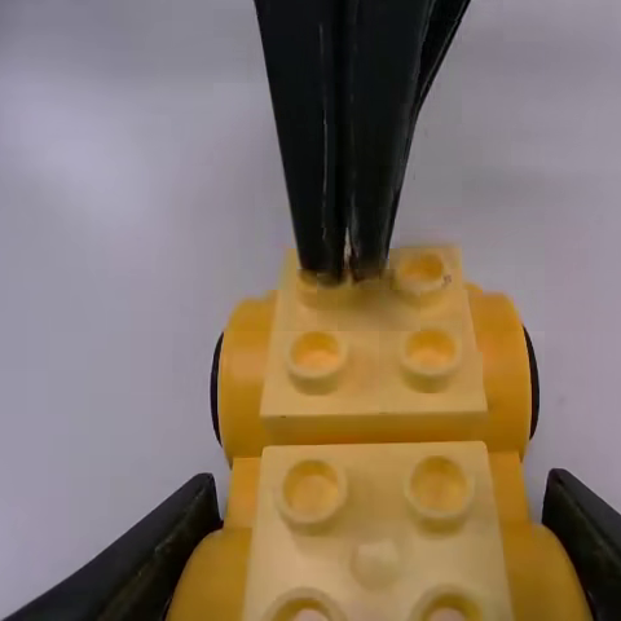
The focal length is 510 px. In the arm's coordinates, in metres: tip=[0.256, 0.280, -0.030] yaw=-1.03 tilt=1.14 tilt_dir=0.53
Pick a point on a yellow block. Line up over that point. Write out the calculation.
Yellow block: pixel (377, 531)
Where the gripper would land: (384, 502)
Error right in the image ≈ -0.001 m
Error up in the image ≈ -0.013 m
Image right, in the arm's axes = (cos(yaw), sin(yaw)) = (cos(-1.03), sin(-1.03)) = (0.515, -0.857)
Image up, in the arm's axes = (-sin(yaw), cos(yaw)) = (0.857, 0.515)
Move = error right * image right + error up * image up = -0.001 * (0.515, -0.857) + (-0.013) * (0.857, 0.515) = (-0.012, -0.006) m
New position = tip + move = (0.256, 0.280) + (-0.012, -0.006) = (0.244, 0.274) m
Distance to move = sqrt((-0.012)^2 + (-0.006)^2) = 0.013 m
Lined up before moving (within 0.02 m)? 0.013 < 0.02, so yes
